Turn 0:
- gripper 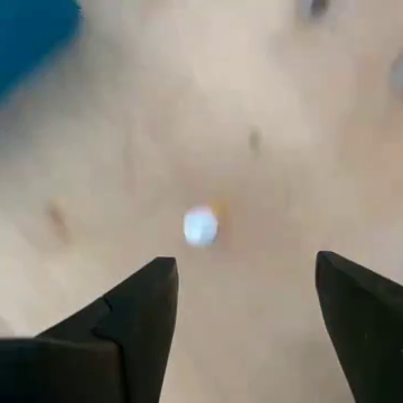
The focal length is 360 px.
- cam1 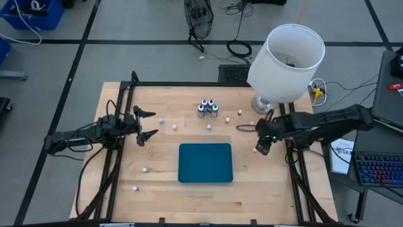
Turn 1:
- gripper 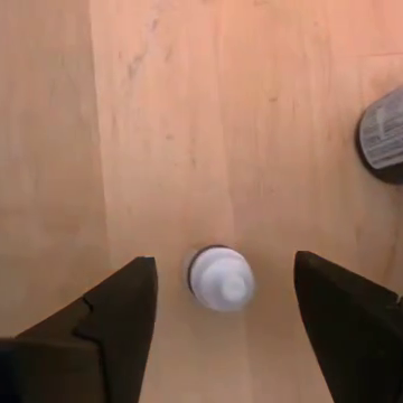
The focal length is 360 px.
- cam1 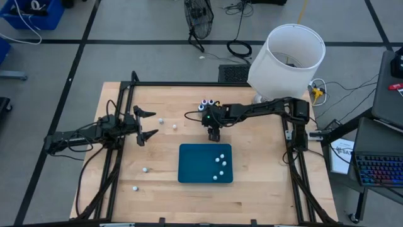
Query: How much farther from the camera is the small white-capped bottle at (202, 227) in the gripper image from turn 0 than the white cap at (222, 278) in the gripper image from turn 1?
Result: 110 mm.
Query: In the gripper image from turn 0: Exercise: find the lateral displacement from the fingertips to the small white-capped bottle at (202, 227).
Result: 19 mm left.
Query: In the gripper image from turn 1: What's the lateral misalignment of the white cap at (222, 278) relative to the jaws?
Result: 3 mm left.
